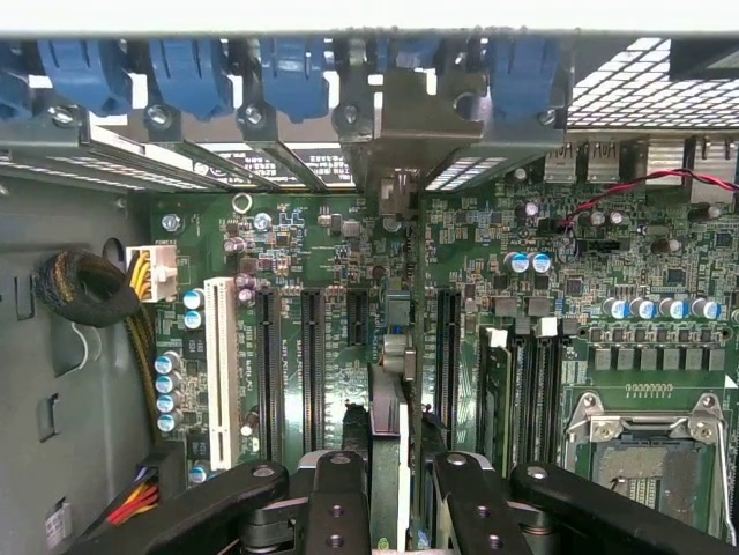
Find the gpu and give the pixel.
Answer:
[390,389]

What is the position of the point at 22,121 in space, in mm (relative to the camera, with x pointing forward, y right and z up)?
(94, -72, 34)

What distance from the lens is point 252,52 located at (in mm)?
87

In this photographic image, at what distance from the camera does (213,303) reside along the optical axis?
197mm

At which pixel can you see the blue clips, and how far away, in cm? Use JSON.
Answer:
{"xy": [185, 71], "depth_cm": 8.1}

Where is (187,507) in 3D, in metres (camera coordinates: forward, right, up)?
(0.084, -0.034, -0.042)

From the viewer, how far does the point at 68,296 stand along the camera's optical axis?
0.477ft

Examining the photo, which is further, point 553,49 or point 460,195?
point 460,195

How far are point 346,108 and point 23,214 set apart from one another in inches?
4.53

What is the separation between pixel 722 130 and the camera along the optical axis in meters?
0.166

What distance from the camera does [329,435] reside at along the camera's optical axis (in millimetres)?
213

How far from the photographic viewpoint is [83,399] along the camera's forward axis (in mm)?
172

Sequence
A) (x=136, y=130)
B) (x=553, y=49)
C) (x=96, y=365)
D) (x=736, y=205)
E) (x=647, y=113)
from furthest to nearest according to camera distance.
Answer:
(x=736, y=205), (x=96, y=365), (x=647, y=113), (x=136, y=130), (x=553, y=49)

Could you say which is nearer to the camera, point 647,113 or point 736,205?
point 647,113

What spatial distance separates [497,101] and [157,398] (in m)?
0.197

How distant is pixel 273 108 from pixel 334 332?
131 mm

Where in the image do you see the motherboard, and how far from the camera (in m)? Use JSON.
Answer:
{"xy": [323, 230], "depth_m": 0.205}

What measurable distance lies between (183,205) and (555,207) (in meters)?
0.167

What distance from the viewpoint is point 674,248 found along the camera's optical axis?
0.627 feet

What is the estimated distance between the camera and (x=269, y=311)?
0.674 feet

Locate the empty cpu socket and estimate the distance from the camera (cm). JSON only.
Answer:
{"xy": [647, 451], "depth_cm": 21.2}
